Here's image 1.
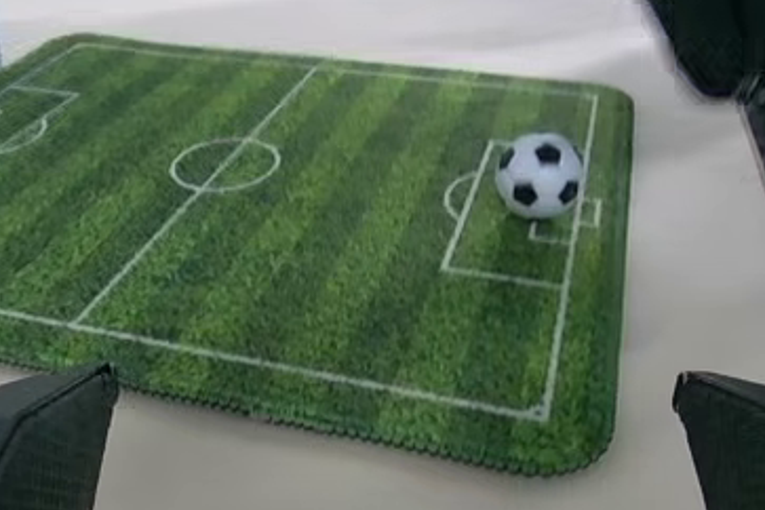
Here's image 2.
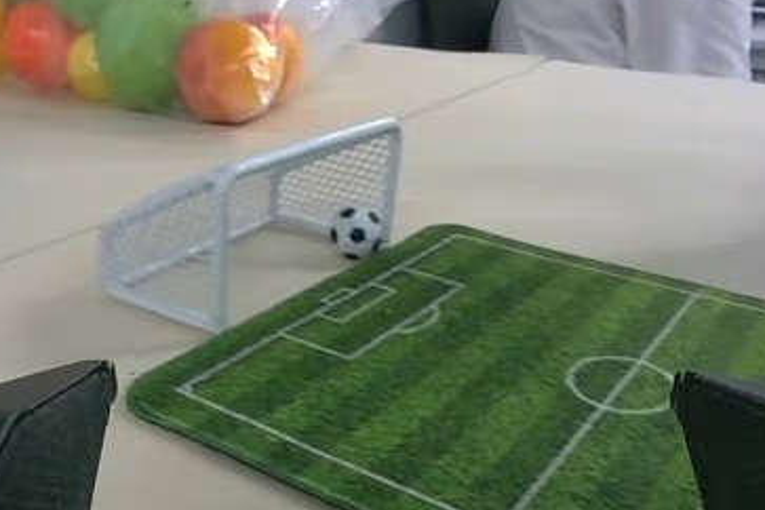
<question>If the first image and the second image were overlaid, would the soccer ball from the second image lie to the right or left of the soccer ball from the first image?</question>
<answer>left</answer>
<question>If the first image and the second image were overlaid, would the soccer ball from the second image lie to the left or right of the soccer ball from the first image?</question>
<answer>left</answer>
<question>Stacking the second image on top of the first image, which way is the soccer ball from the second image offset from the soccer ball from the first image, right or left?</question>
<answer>left</answer>
